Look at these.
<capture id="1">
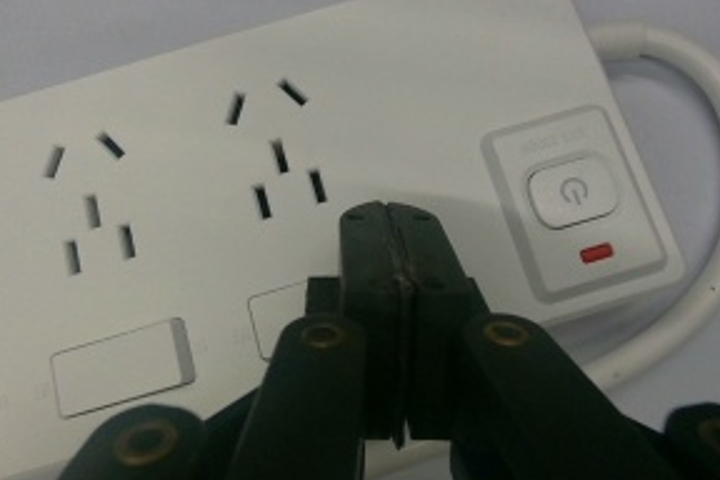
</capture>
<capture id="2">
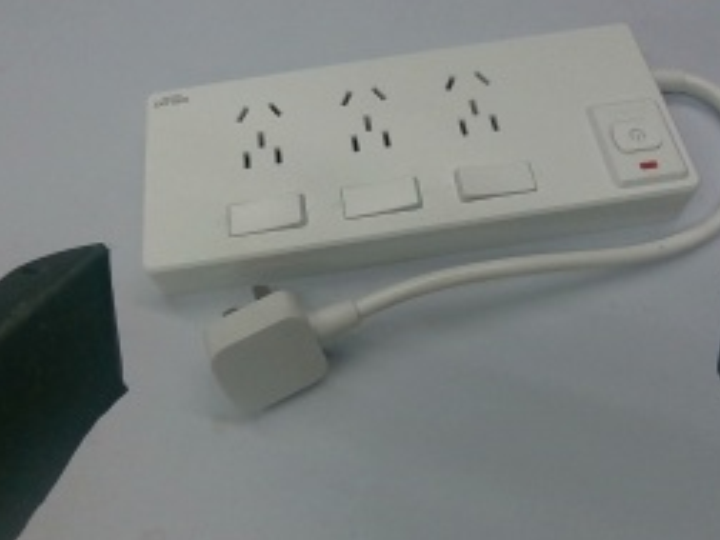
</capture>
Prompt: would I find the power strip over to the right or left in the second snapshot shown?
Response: Right

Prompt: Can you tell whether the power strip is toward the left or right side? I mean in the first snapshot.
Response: Left

